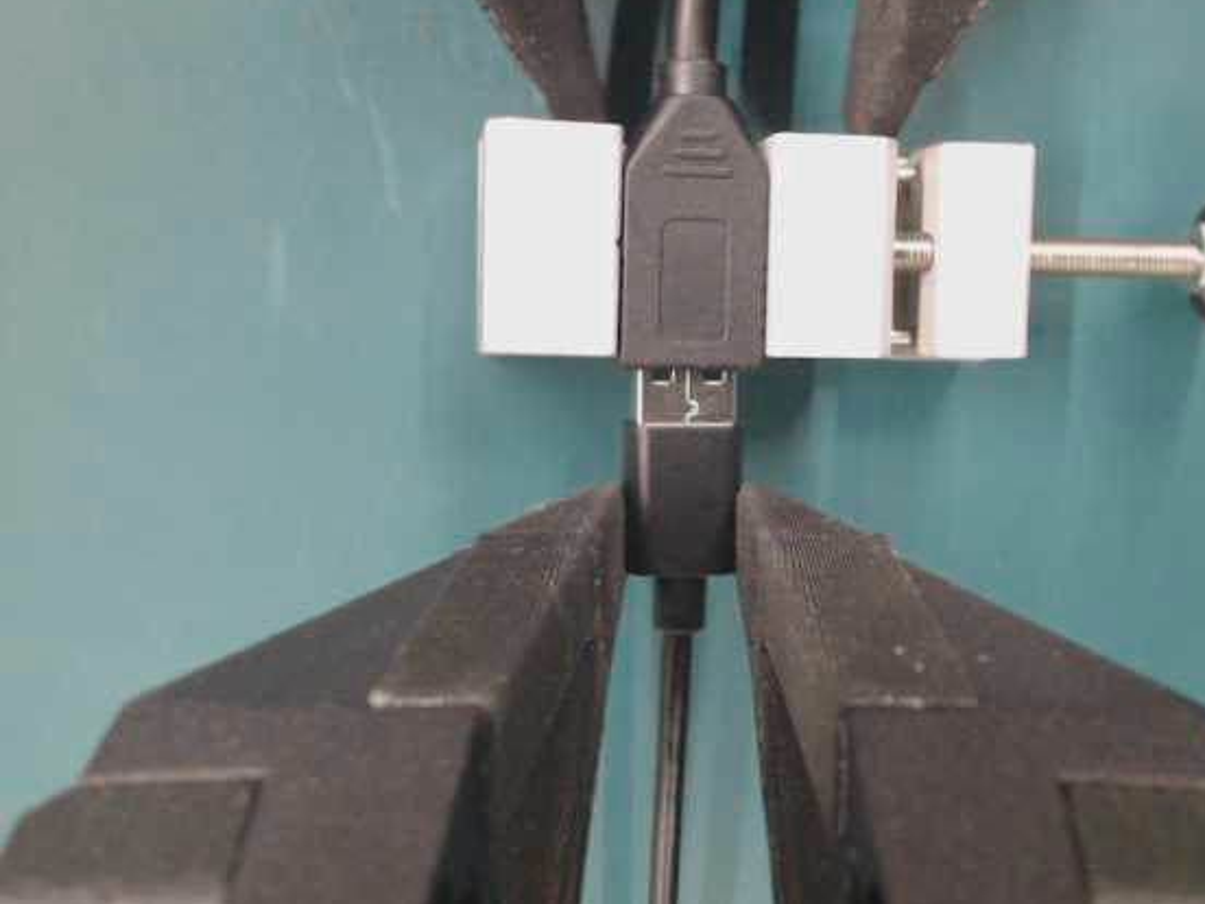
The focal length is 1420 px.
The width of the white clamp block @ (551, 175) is 16 mm.
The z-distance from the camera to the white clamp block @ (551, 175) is 162 mm.
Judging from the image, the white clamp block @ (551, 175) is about 27 mm long.
